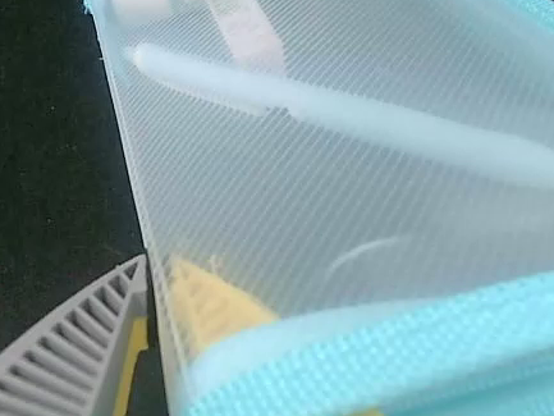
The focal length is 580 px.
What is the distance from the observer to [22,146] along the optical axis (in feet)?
0.76

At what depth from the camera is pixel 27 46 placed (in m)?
0.23

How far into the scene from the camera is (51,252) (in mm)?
235

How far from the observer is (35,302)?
23.2cm

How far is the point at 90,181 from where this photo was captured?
0.23 meters

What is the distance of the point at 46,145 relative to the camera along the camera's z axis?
23.3cm

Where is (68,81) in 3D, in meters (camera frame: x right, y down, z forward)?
(-0.086, -0.053, 0.233)

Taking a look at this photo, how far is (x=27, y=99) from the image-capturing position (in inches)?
9.15

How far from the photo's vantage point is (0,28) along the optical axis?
23.9 centimetres

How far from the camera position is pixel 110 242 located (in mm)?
235
